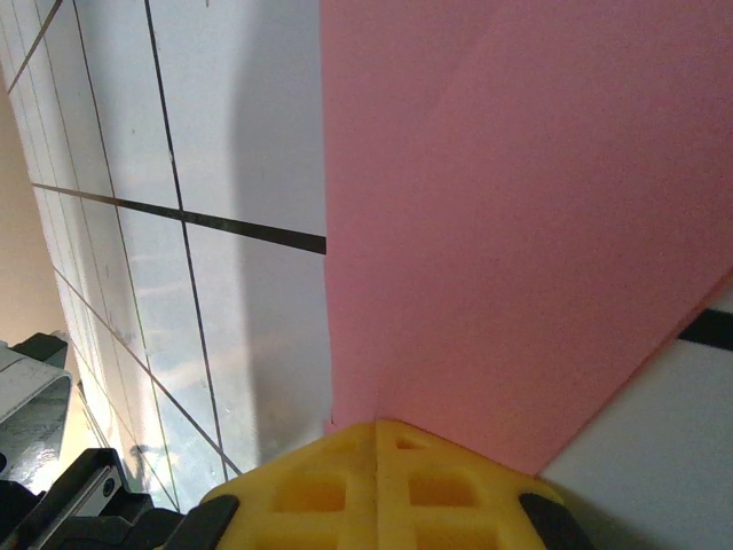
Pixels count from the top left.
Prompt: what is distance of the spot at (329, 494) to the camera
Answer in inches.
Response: 2.8 inches

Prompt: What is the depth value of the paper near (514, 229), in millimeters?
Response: 62 millimeters

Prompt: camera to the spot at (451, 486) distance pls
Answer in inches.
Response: 2.8 inches

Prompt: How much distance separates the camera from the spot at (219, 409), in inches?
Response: 7.1 inches

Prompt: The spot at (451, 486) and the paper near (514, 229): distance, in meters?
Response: 0.041 meters

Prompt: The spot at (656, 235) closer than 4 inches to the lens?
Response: Yes

